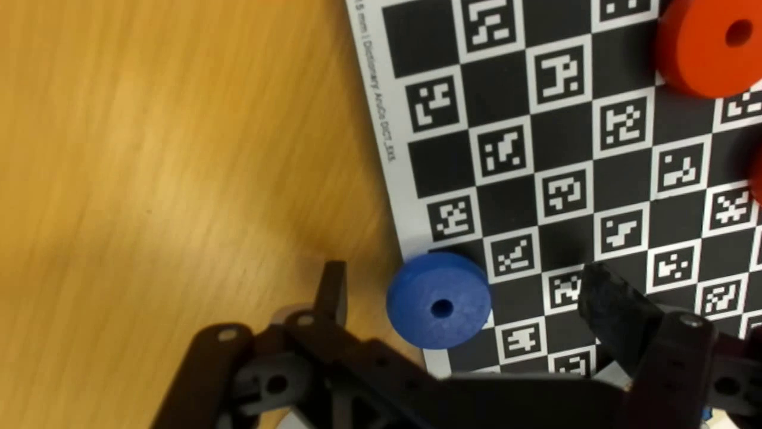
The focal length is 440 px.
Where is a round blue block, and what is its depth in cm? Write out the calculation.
Location: (437, 295)
Opposite edges: (386, 300), (490, 300)
Apparent size = 490 − 386 = 104 px
Physical size ≈ 3.7 cm
Distance = focal length × physical size ÷ apparent size = 440 × 3.7 ÷ 104 = 15.7 cm
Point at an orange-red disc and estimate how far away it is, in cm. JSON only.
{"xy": [710, 28], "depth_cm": 12.2}
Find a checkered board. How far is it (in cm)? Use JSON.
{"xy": [562, 167], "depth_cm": 14.7}
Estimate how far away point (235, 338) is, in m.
0.105
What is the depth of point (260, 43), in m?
0.130
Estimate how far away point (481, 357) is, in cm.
17.9
